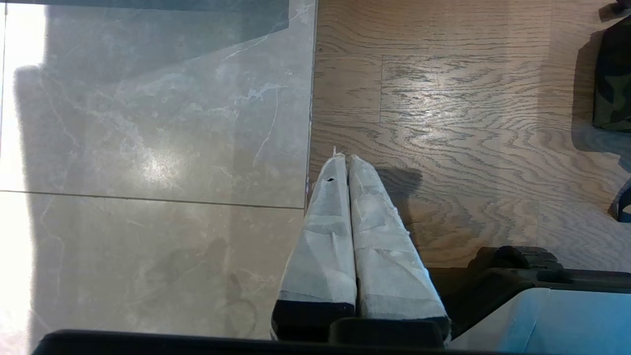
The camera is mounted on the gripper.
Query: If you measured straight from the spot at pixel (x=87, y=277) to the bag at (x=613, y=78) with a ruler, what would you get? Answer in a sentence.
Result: The distance is about 40.8 inches.
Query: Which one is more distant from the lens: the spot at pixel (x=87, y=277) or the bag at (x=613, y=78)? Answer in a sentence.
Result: I'd go with the spot at pixel (x=87, y=277).
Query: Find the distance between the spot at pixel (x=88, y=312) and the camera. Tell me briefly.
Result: 24.7 inches from the camera.
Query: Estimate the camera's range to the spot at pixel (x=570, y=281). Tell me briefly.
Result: Estimated at 14.3 inches.
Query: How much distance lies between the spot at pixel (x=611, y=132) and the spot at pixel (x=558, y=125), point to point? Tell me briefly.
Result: 3.8 inches
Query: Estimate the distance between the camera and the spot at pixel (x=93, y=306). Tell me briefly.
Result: Depth: 24.6 inches.
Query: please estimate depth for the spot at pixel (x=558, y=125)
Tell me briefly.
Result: 23.2 inches from the camera.
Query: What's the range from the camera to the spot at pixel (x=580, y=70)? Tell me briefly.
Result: Around 23.1 inches.
